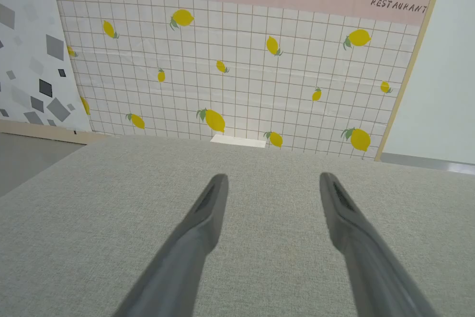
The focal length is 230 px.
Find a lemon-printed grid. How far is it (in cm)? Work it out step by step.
Location: (259, 95)
Opposite edges: (72, 59), (398, 90)
Size in pixels = √((398 − 72)² + (90 − 59)²) = 327 px
True size ≈ 123.5 cm
Distance from the camera = focal length × true size ÷ size in pixels = 230 × 123.5 ÷ 327 = 86.9 cm
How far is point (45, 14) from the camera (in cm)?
80.3
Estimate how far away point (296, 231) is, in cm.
25.9
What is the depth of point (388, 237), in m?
0.260
